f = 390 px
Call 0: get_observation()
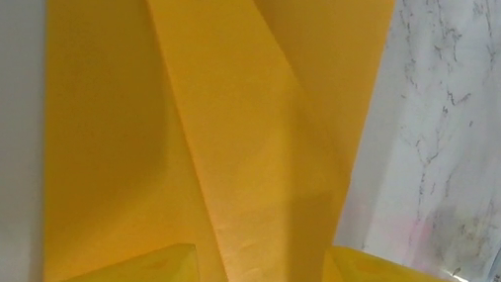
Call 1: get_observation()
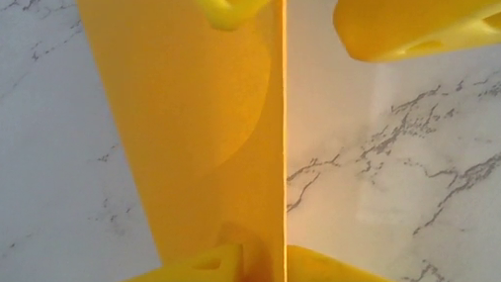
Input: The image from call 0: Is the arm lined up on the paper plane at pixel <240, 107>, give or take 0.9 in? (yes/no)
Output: No.
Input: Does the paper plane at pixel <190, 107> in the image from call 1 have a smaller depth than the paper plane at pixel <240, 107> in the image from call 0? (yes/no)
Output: No.
